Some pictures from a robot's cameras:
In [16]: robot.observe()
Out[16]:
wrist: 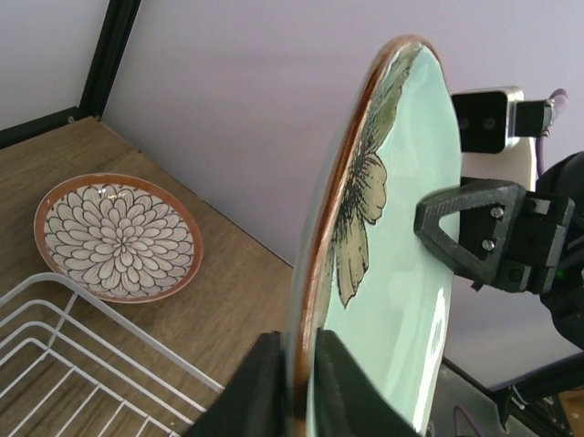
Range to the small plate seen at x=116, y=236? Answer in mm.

485 millimeters

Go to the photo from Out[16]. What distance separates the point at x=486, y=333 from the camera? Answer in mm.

711 millimeters

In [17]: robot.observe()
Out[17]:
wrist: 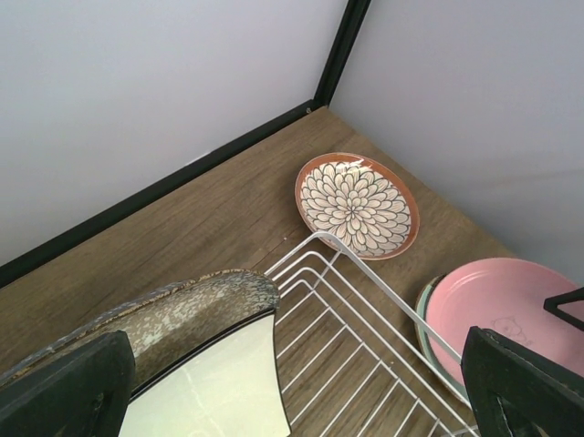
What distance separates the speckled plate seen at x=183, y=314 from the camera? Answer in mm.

225 millimeters

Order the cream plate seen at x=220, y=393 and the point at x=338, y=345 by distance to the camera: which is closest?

The cream plate seen at x=220, y=393

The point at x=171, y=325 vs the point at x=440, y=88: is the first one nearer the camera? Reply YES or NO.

YES

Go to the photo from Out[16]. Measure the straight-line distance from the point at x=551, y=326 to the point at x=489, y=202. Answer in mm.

610 millimeters

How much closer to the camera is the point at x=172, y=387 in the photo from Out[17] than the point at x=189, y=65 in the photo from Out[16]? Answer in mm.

381 millimeters

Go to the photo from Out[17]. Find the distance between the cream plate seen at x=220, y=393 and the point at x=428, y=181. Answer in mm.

629 millimeters

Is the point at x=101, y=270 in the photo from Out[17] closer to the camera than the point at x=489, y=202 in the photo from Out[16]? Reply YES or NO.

NO

